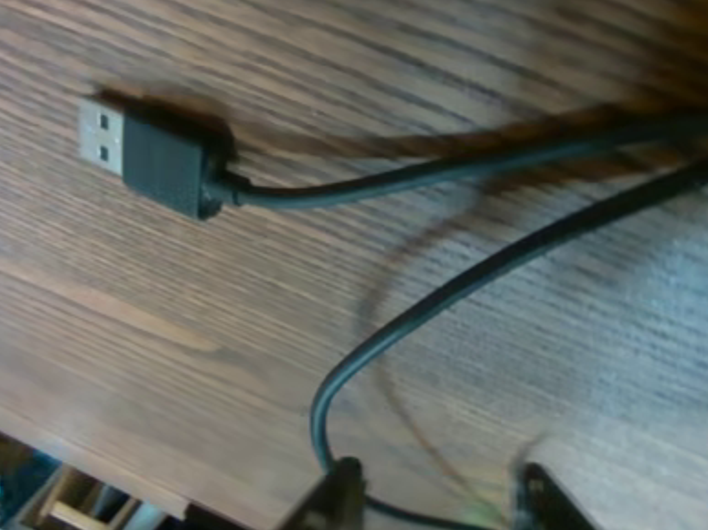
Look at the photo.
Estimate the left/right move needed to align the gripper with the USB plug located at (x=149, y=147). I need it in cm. left by 5.3 centimetres
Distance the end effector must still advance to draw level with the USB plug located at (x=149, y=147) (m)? 0.036 metres
